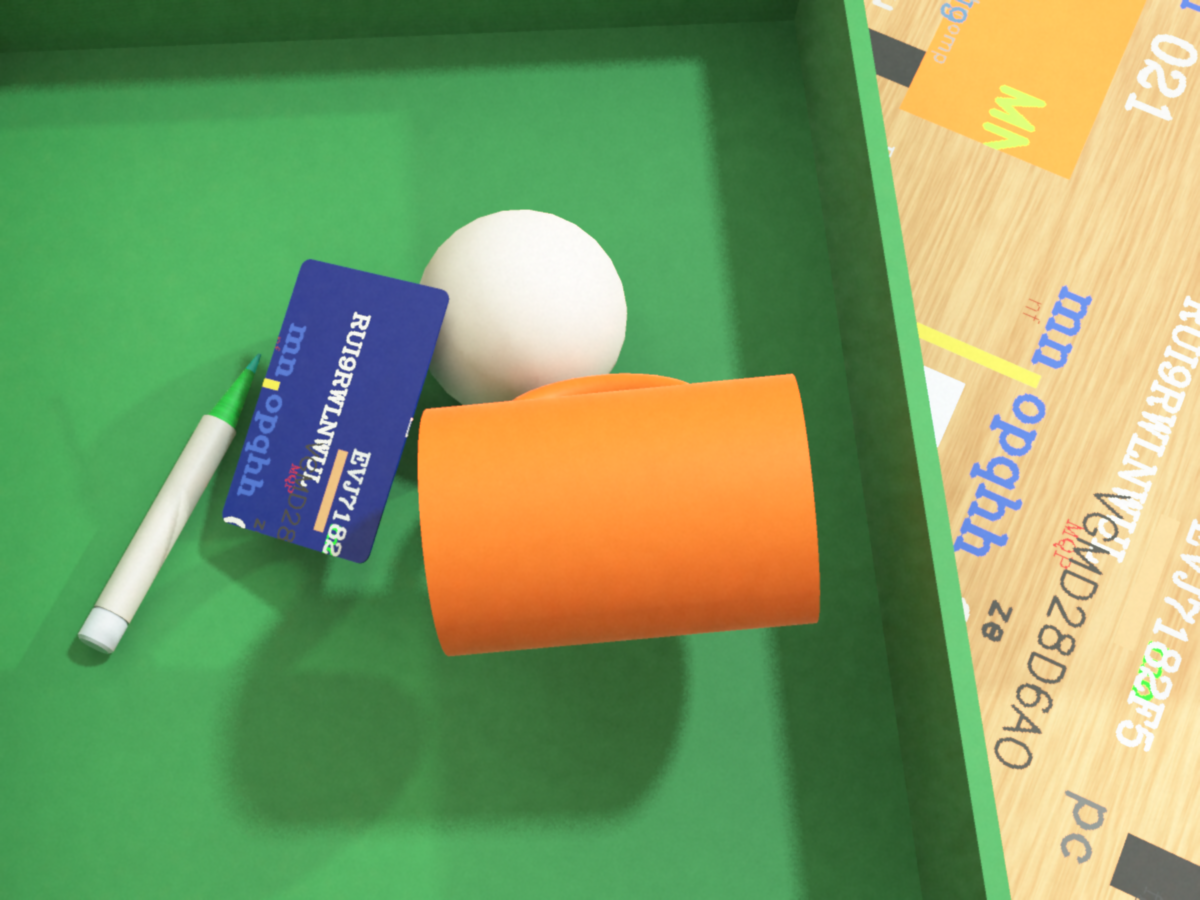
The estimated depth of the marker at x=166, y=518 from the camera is 55.4 centimetres.
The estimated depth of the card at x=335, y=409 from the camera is 54.2 centimetres.
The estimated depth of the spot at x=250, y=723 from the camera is 54.2 centimetres.
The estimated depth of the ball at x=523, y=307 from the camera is 52.9 centimetres.
